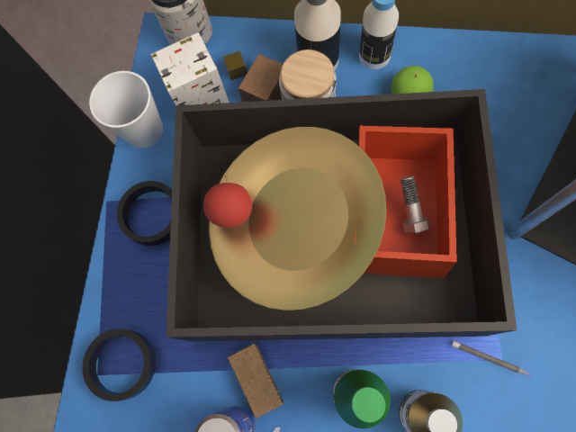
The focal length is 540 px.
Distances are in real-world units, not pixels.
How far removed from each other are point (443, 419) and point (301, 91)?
0.438m

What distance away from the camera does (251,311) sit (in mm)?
746

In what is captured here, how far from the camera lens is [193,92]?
760 millimetres

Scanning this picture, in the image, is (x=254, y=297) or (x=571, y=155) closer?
(x=254, y=297)

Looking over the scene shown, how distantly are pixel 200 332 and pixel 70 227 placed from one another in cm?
84.9

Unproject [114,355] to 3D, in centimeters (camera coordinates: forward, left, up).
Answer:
(74.5, 24.2, -19.5)

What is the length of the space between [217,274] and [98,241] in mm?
189

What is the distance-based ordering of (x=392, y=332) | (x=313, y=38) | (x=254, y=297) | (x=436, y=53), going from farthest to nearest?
(x=436, y=53)
(x=313, y=38)
(x=254, y=297)
(x=392, y=332)

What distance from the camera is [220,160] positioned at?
811 mm

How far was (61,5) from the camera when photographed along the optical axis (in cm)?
191.9

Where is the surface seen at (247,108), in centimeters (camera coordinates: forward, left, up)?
(70.1, 5.4, 14.1)

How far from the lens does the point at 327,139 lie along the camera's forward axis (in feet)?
2.257

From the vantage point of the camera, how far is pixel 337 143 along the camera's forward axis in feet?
2.236

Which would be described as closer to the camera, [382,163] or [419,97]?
[419,97]

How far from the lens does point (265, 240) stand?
0.700 metres

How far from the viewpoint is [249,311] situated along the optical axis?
0.746 metres

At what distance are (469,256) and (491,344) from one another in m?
0.120
